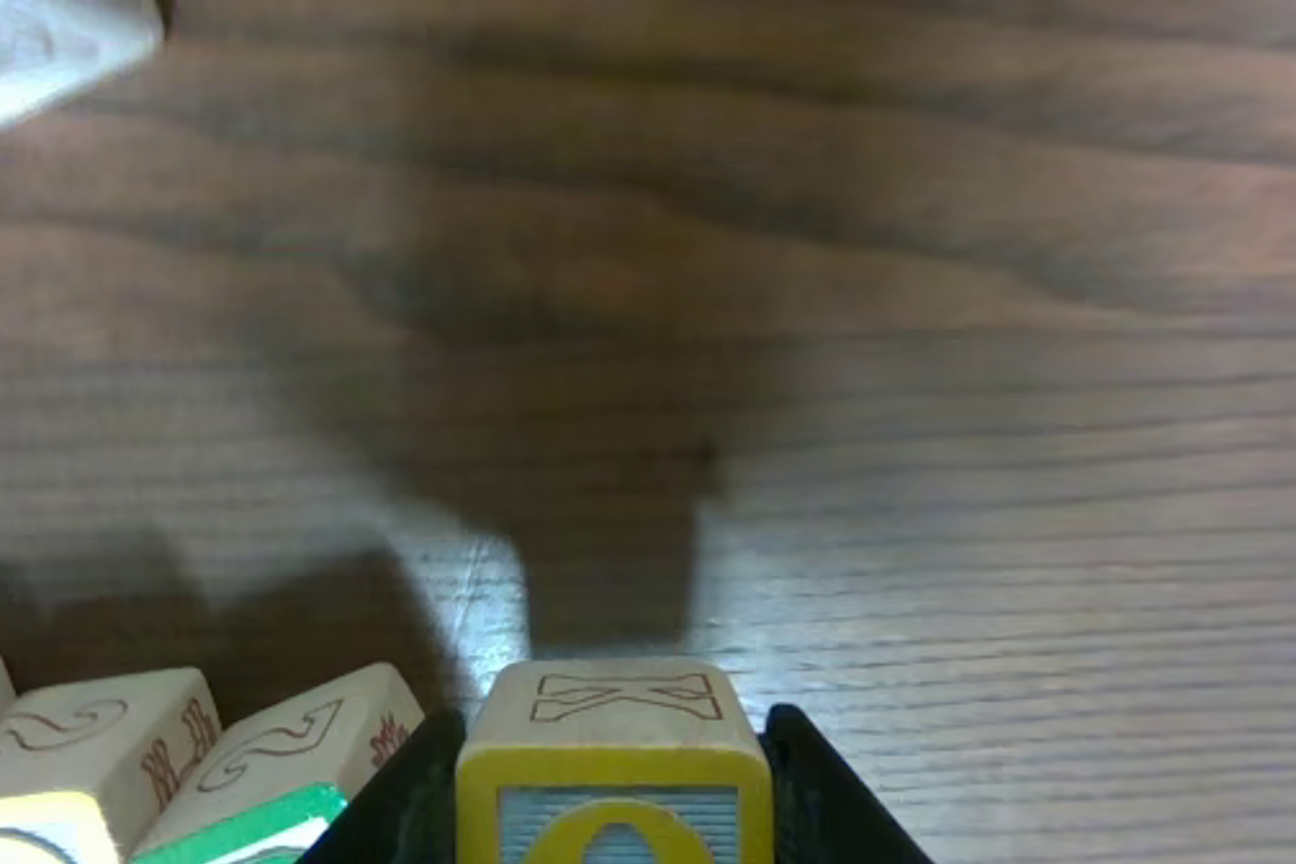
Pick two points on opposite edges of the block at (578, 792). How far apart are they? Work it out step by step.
Actual span ≈ 2.8 cm
Edges: (456, 792), (770, 792)
Apparent span = 770 - 456 = 314 px
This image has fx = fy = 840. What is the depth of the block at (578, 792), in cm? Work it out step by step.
Distance = focal length · actual span / apparent span = 840 · 2.8 / 314 = 7.5 cm
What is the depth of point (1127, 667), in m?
0.13
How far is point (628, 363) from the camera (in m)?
0.12
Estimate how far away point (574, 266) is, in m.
0.11
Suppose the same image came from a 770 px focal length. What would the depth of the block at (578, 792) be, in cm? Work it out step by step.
Distance = focal length · actual span / apparent span = 770 · 2.8 / 314 = 6.9 cm
